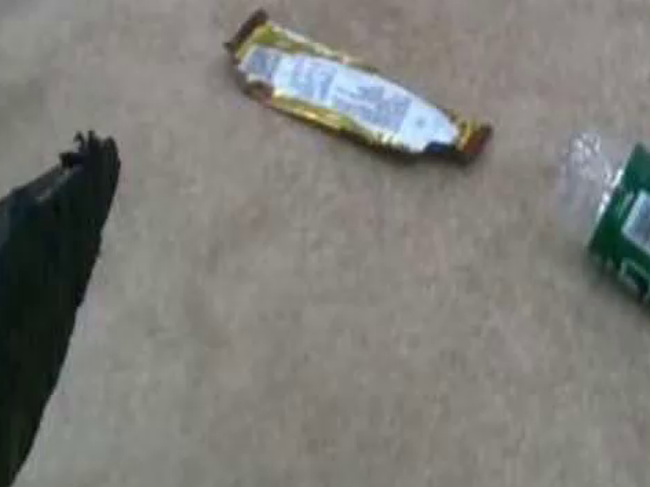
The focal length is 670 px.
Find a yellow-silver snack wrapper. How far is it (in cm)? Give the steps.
Location: (353, 102)
Opposite edges: (230, 41), (470, 162)
Size in the image = √((470 − 230)² + (162 − 41)²) = 269 px
Real size ≈ 20.5 cm
Depth = focal length × real size / size in the image = 670 × 20.5 / 269 = 51.1 cm
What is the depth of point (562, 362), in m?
0.38
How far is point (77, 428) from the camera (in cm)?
35.1
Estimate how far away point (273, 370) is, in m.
0.38
